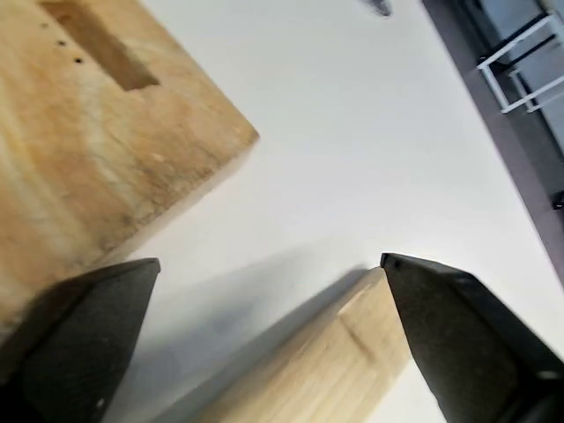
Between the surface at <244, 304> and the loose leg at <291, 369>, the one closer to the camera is the loose leg at <291, 369>.
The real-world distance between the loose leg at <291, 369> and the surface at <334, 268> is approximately 7 centimeters.
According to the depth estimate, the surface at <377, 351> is 12 centimeters from the camera.
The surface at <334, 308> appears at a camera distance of 12 centimeters.
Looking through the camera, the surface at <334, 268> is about 15 centimeters away.
